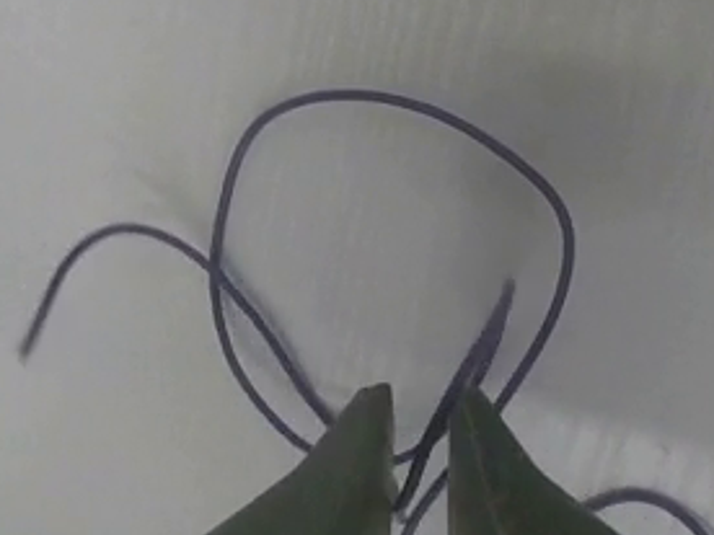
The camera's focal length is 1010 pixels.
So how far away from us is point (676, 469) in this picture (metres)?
I'd say 0.171 m.
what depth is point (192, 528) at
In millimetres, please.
About 211 mm from the camera.
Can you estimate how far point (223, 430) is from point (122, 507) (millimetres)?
About 33 mm, straight-line.
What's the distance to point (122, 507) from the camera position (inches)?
Depth: 8.5 in.
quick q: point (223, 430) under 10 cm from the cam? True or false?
false
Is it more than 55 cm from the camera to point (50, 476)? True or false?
false
